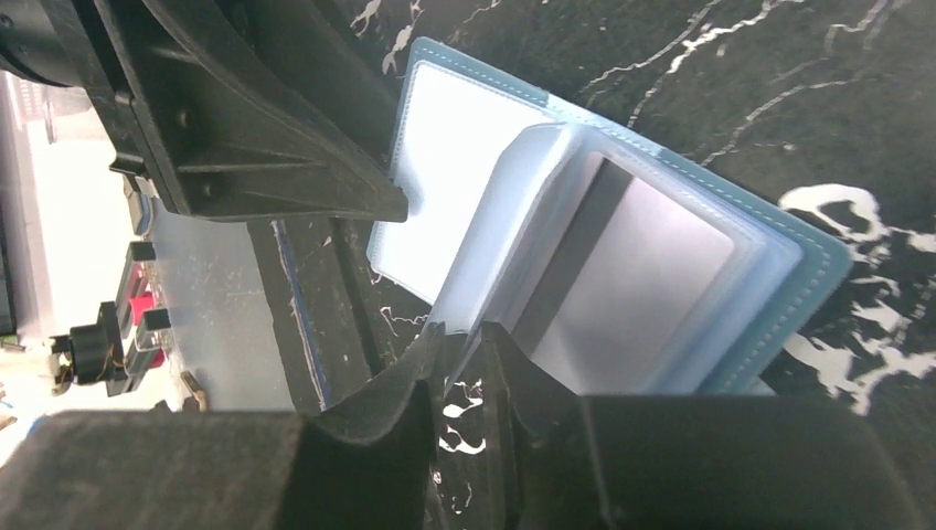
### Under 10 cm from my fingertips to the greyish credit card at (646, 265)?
yes

